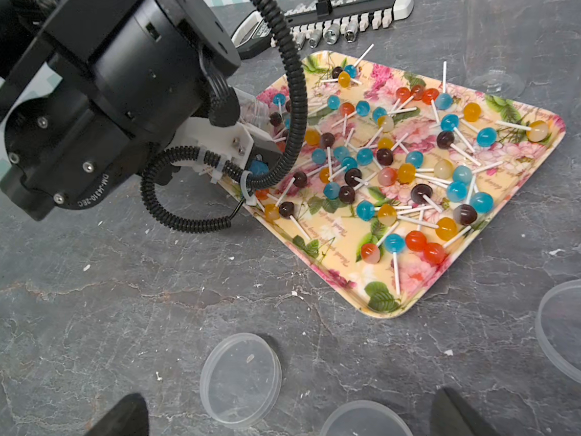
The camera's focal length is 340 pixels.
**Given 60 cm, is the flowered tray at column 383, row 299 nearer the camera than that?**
Yes

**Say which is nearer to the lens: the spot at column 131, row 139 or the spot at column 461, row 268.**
spot at column 131, row 139

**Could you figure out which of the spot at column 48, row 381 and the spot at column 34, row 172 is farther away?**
spot at column 48, row 381

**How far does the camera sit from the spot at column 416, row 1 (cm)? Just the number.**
48.1

